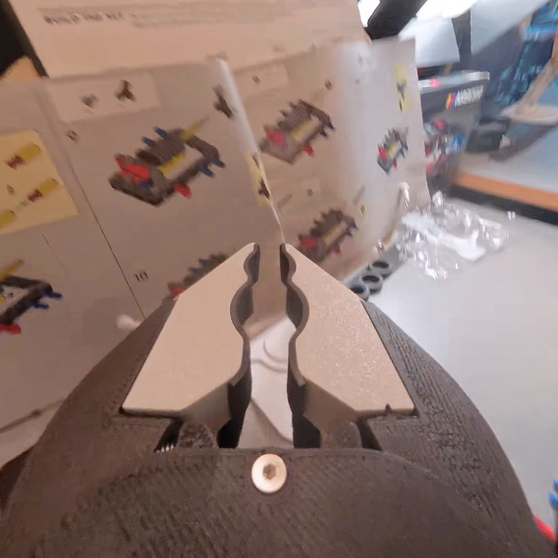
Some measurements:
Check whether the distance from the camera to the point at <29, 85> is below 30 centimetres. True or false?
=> true
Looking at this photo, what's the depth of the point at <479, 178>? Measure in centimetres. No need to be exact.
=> approximately 67 centimetres
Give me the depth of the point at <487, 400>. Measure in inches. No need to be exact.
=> approximately 14 inches
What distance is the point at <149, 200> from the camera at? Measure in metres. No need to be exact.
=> approximately 0.19 metres
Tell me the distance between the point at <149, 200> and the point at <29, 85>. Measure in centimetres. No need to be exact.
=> approximately 8 centimetres
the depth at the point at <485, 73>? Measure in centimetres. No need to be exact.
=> approximately 54 centimetres
